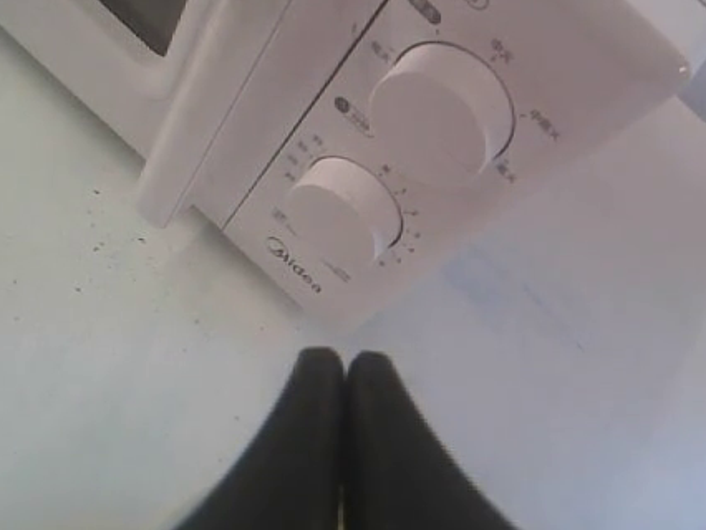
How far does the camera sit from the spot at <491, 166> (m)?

Roughly 0.277 meters.

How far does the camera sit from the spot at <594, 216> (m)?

Roughly 0.582 meters.

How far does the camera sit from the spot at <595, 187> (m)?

Roughly 0.596 meters.

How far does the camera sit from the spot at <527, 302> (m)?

Roughly 0.518 meters.

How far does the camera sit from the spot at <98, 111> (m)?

Roughly 0.404 meters.

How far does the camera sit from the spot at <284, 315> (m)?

Roughly 0.435 meters.

